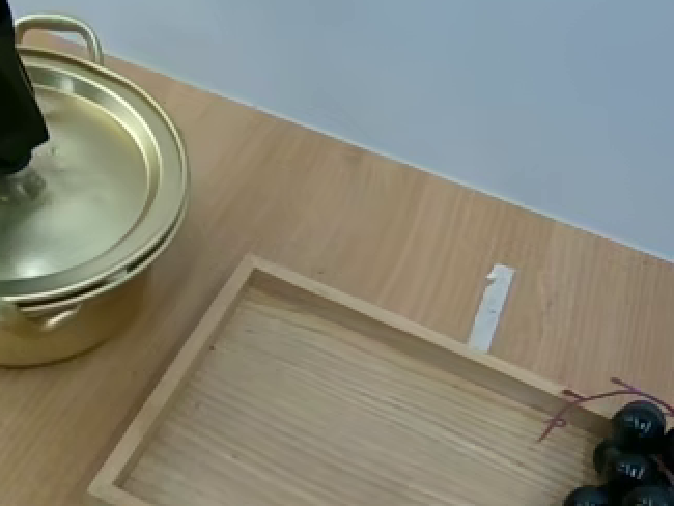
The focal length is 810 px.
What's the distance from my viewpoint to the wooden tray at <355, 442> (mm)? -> 379 millimeters
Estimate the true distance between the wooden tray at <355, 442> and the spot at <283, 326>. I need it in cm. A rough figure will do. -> 7 centimeters
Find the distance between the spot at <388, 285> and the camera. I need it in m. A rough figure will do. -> 0.47 meters
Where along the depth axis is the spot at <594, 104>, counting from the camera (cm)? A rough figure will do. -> 48 centimeters
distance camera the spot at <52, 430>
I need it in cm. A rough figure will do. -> 36 centimeters
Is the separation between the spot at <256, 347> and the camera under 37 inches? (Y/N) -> Y
